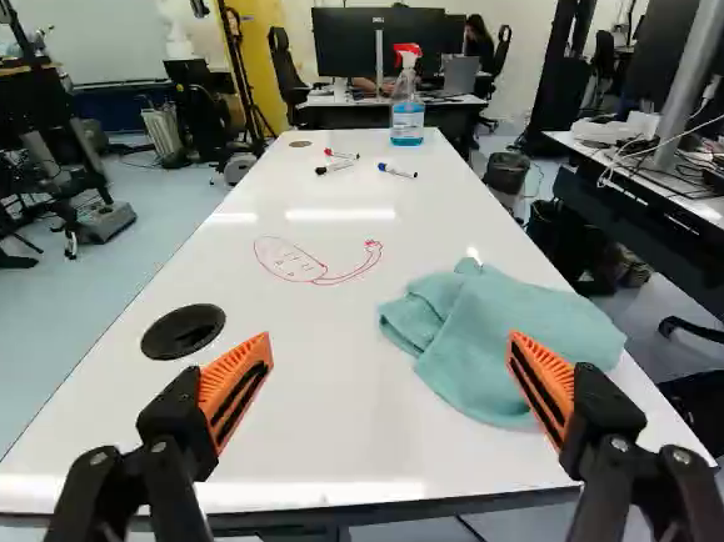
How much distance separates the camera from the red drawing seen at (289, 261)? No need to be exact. Roughly 47 cm.
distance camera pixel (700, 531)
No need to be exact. Somewhere near 7 cm.
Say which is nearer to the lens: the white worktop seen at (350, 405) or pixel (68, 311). I'd say the white worktop seen at (350, 405).
